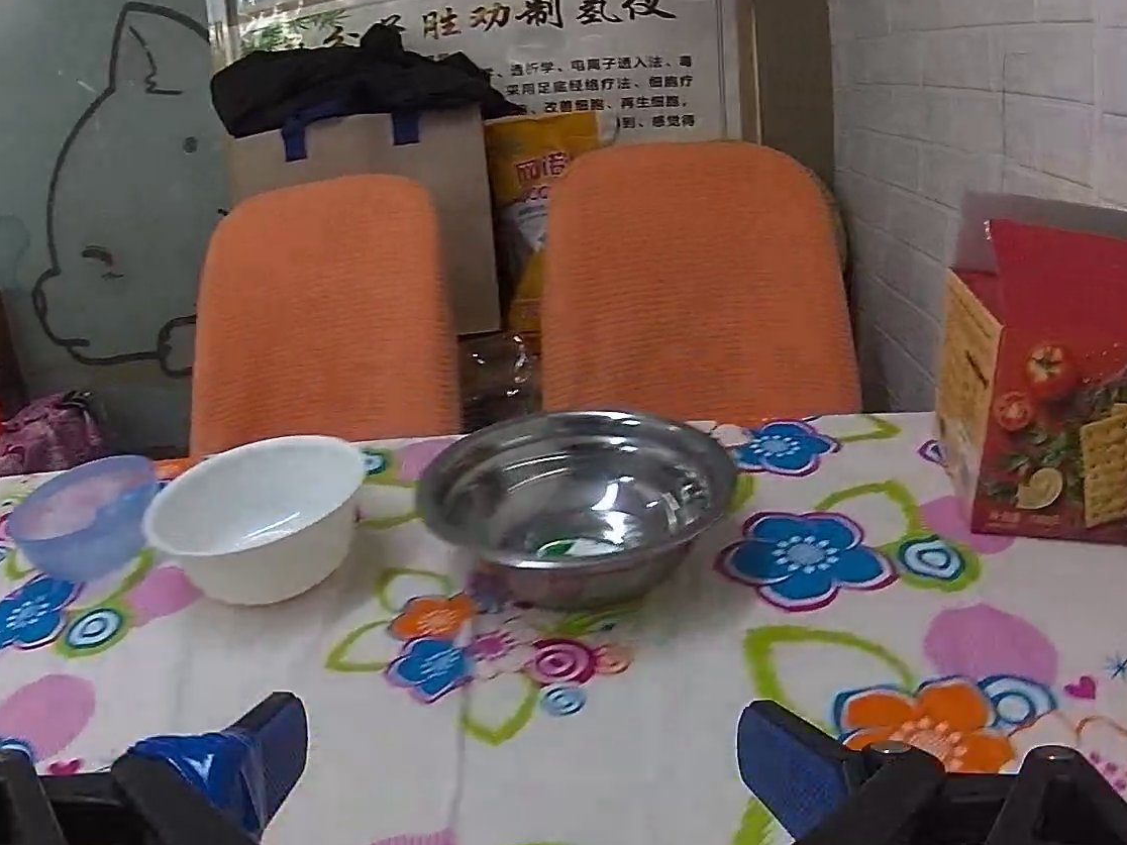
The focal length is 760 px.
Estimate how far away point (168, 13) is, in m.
1.098
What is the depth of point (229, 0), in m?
1.065
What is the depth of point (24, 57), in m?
1.130
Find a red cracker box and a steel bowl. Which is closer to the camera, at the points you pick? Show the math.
Red cracker box: pixel (1123, 391), depth: about 27.4 cm
Steel bowl: pixel (584, 510), depth: about 36.9 cm
Comparison: 27.4 < 36.9
Closer to the camera: red cracker box
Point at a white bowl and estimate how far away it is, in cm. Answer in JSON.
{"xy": [287, 501], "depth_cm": 39.7}
